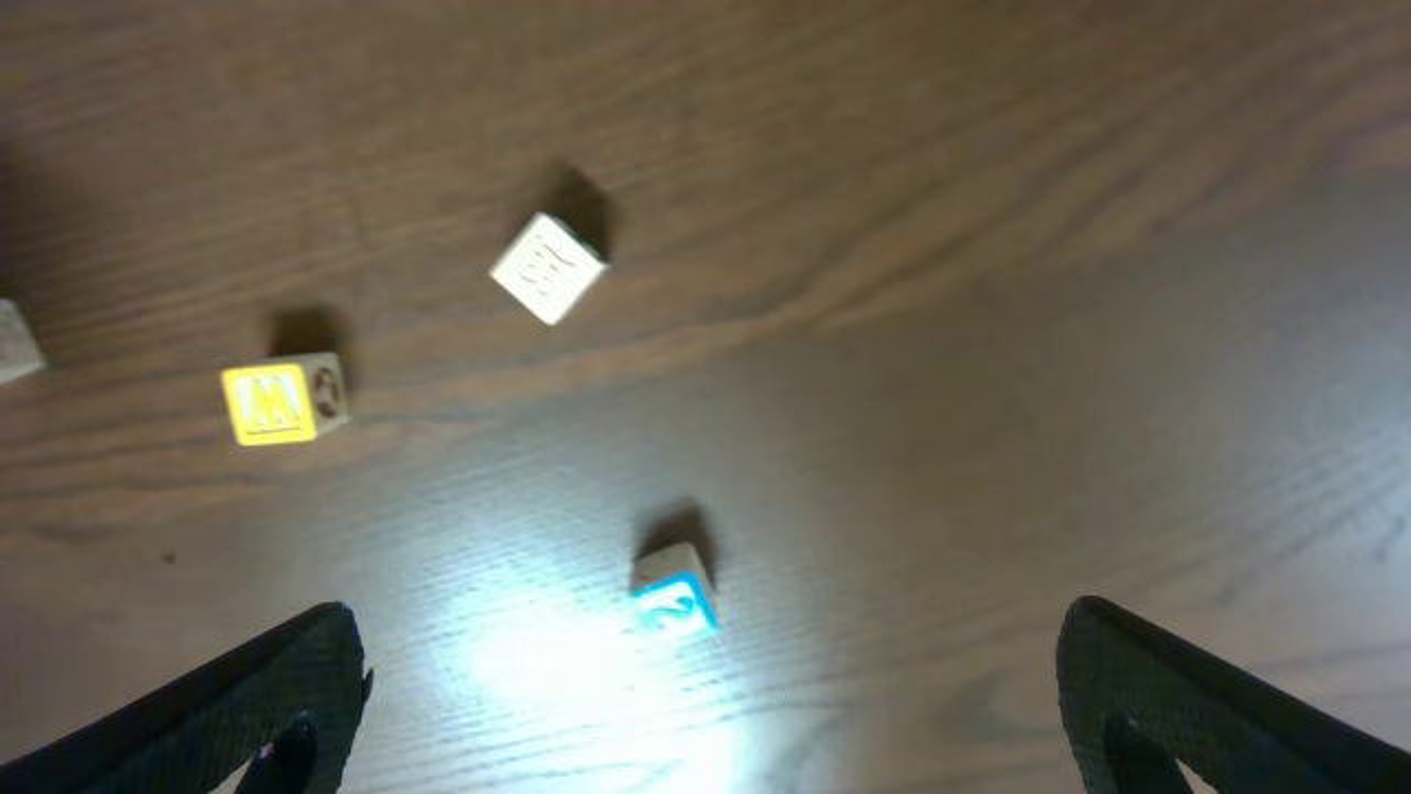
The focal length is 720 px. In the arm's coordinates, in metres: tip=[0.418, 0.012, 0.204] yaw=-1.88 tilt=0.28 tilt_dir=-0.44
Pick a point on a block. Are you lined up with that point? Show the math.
Block: pixel (287, 393)
Going straight down, the gripper lands at: (682, 400)
Error right in the image ≈ -0.151 m
Error up in the image ≈ 0.006 m
Image right, in the arm's axes = (cos(yaw), sin(yaw)) = (cos(-1.88), sin(-1.88)) = (-0.304, -0.953)
Image up, in the arm's axes = (-sin(yaw), cos(yaw)) = (0.953, -0.304)
Move = error right * image right + error up * image up = -0.151 * (-0.304, -0.953) + 0.006 * (0.953, -0.304) = (0.052, 0.142) m
New position = tip + move = (0.418, 0.012) + (0.052, 0.142) = (0.470, 0.154) m
Distance to move = sqrt(0.052^2 + 0.142^2) = 0.151 m
Lined up (within 0.02 m)? 0.151 >= 0.02, so no
